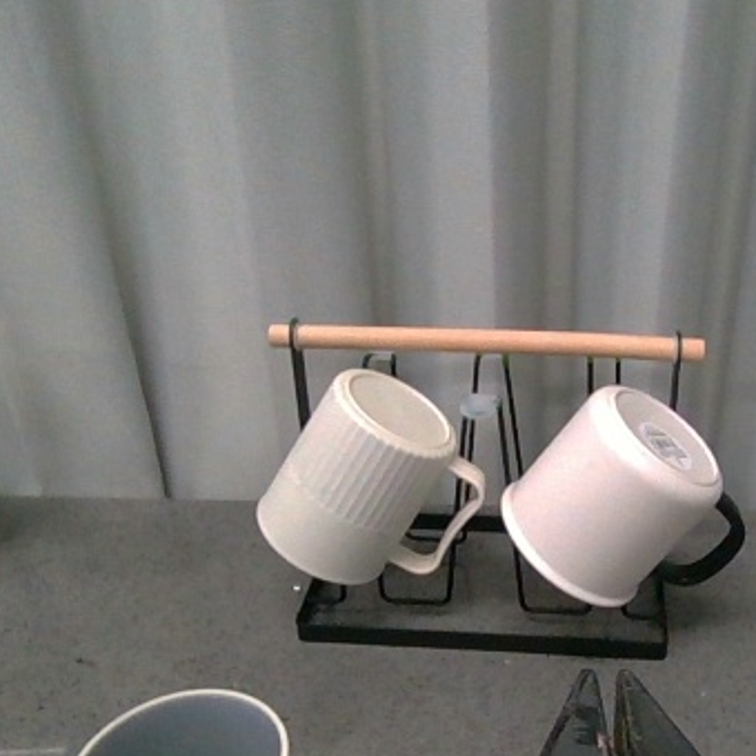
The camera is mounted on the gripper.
If a plate must go to the left of both the smooth white mug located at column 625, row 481 and the wooden bar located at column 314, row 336 in the image, which one must it go beside, the wooden bar or the smooth white mug?
Answer:
the wooden bar
Reading the objects left to right like words in a sentence, does the smooth white mug come before or after the wooden bar?
Answer:
after
